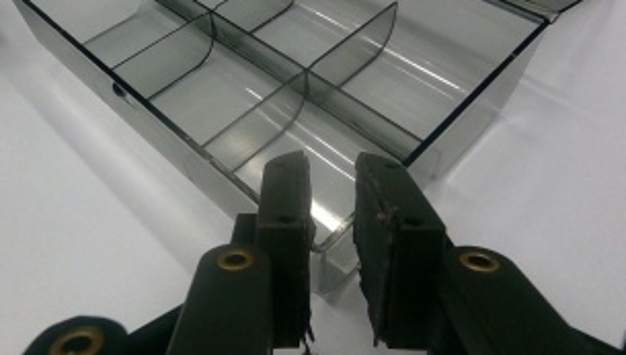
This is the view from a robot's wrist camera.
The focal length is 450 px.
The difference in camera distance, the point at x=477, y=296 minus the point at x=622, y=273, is -0.092 m.
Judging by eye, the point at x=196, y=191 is 0.173 m from the camera.
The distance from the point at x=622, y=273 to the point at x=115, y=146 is 0.195 m.
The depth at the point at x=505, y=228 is 0.164 m.
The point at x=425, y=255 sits 0.074 m from the camera.
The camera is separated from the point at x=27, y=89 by 0.206 m.
